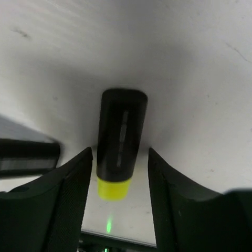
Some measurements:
**how far away is pixel (89, 85) from the yellow-ended marker at (120, 136)**
About 3.3 centimetres, straight-line.

**I need the actual distance from the table at (212, 79) to pixel (211, 47), not the on-screen one.**
About 1.8 centimetres, straight-line.

**Camera-to-table at (212, 79) range?**
I'd estimate 10.4 centimetres.

**Which one is farther, camera-wise: pixel (211, 47) or the yellow-ended marker at (120, 136)?**
The yellow-ended marker at (120, 136), it's more distant.

**Pixel (146, 137) nearer to the lens than pixel (89, 85)? True or false?**
false

